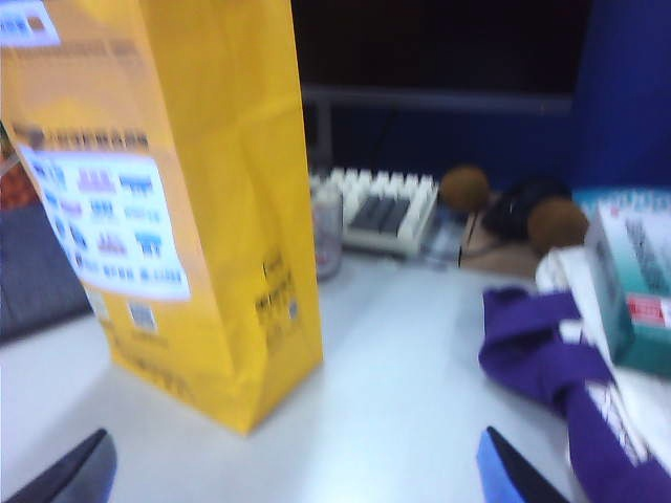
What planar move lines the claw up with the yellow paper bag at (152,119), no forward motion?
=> left: 8.4 cm, up: 1.6 cm
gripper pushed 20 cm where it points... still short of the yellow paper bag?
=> no
